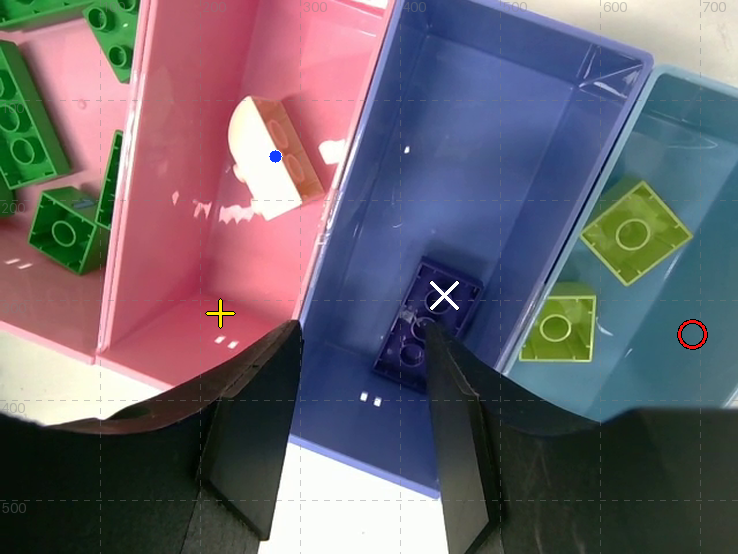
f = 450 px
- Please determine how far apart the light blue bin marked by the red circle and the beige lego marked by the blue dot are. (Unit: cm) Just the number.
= 18.2
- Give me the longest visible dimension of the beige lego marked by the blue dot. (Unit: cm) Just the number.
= 4.7
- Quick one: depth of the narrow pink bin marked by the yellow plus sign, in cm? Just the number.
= 23.7
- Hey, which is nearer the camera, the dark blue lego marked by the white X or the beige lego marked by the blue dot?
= beige lego
